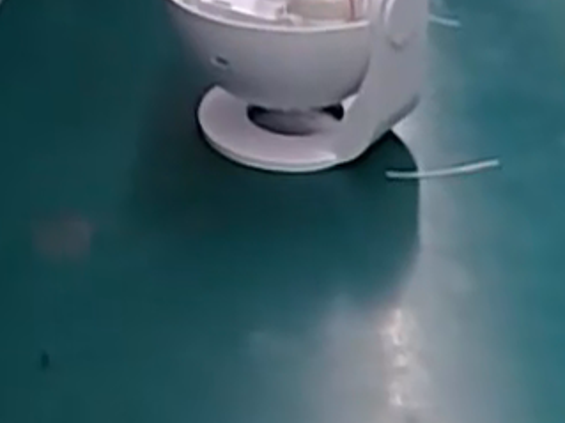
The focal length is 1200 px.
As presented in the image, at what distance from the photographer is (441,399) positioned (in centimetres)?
42.5

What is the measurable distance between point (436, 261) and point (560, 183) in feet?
0.28

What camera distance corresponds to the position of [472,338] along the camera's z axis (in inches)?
17.92

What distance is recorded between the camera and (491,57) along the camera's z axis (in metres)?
0.63

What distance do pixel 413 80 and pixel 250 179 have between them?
0.293 feet

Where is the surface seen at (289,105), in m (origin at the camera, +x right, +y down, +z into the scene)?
(0.004, -0.050, 0.561)

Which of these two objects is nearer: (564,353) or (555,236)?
(564,353)

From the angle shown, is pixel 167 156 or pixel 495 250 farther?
pixel 167 156

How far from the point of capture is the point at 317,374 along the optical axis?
44.5cm

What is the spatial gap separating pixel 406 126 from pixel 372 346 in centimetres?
15.2

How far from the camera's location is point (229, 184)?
0.56m

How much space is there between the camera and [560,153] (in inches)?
22.33

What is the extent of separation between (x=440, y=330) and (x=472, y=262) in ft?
0.14

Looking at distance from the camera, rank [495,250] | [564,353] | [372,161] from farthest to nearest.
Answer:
[372,161]
[495,250]
[564,353]

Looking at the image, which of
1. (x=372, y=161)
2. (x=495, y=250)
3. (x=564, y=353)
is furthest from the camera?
(x=372, y=161)

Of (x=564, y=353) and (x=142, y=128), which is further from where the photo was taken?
(x=142, y=128)

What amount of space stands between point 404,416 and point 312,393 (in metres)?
0.04

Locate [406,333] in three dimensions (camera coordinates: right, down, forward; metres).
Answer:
(0.048, 0.047, 0.462)

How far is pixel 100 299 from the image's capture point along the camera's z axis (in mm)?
488

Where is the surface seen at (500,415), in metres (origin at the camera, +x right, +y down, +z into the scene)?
(0.076, 0.071, 0.415)

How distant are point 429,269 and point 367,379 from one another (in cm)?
7.6

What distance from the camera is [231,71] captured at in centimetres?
53.6

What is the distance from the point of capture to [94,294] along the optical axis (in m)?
0.49
